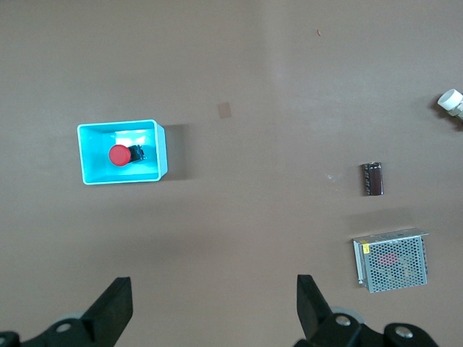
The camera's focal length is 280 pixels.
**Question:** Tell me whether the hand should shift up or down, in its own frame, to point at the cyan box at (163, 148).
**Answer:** To aim directly at the cyan box at (163, 148), the end effector must shift, in its own frame, up.

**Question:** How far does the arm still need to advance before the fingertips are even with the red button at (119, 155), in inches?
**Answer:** Roughly 13.1 in.

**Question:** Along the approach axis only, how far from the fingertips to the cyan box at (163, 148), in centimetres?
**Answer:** Approximately 38.4 cm.

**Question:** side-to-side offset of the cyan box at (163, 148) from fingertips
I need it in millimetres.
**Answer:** For the cyan box at (163, 148): 126 mm to the left.

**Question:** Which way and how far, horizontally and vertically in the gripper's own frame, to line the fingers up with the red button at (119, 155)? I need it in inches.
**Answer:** The alignment correction needed for the red button at (119, 155) in the end effector's frame is 7.5 in to the left and 2.8 in up.

